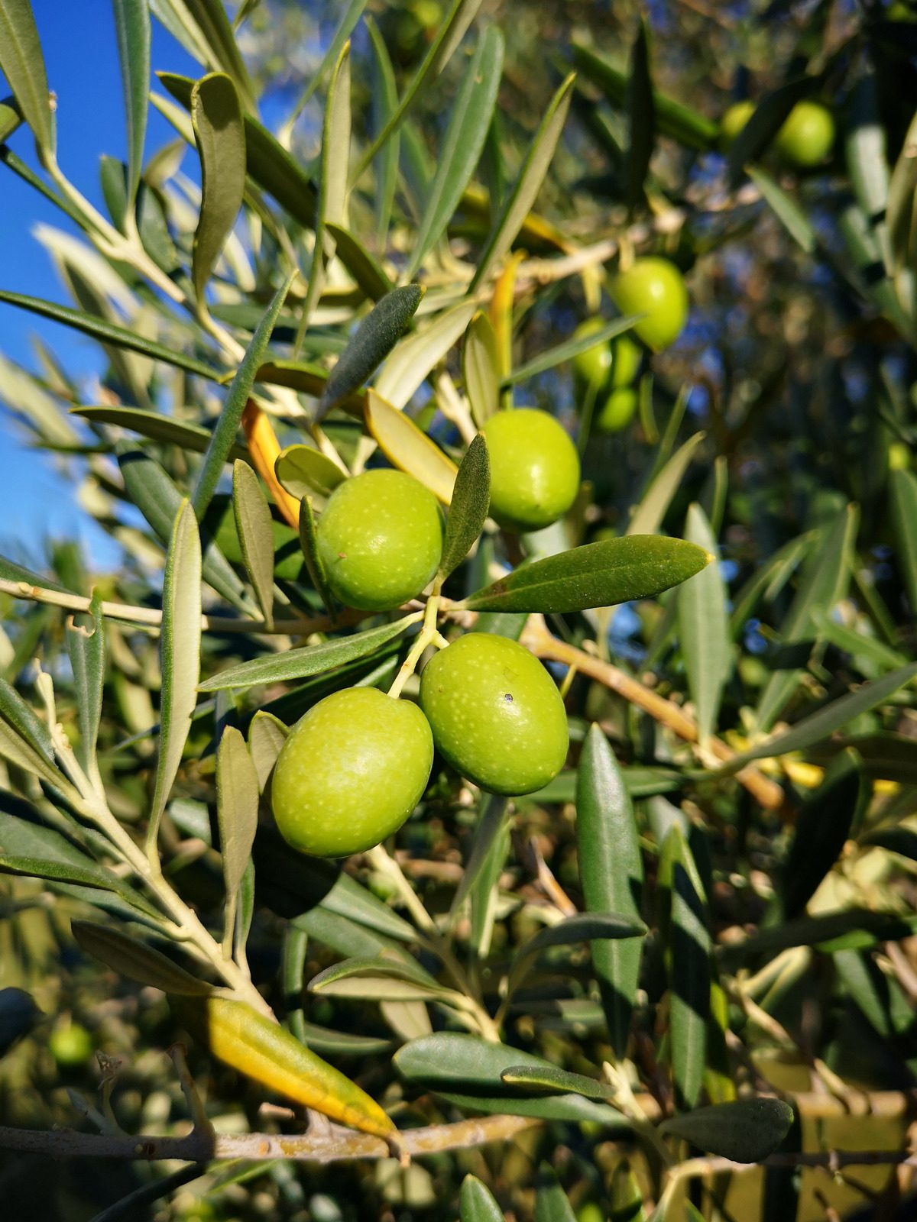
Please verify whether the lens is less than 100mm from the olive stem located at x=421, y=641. no
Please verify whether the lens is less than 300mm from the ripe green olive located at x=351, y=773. yes
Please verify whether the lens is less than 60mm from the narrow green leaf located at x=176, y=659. no
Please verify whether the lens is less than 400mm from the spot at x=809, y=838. yes
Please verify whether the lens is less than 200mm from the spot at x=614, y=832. yes
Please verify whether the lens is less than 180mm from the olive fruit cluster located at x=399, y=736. yes
